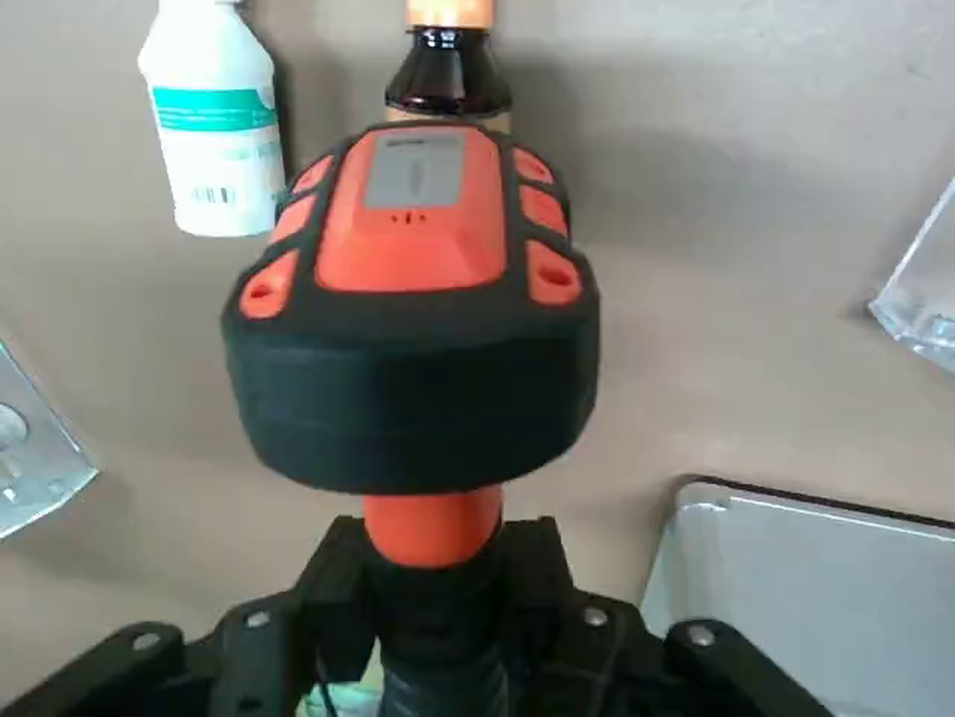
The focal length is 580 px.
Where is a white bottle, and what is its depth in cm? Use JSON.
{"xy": [206, 70], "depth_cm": 19.7}
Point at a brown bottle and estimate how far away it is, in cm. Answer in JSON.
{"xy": [449, 75], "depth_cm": 18.7}
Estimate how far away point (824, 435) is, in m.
0.259
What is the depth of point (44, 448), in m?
0.384
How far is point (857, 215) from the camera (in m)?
0.212
